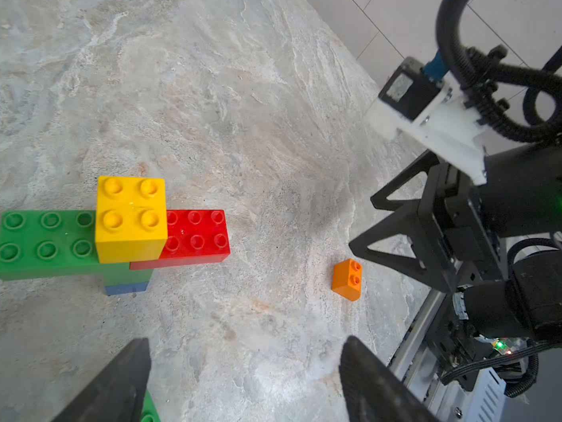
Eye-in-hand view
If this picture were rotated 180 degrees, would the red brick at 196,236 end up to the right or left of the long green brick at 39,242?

left

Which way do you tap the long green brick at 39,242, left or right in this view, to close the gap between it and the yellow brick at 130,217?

right

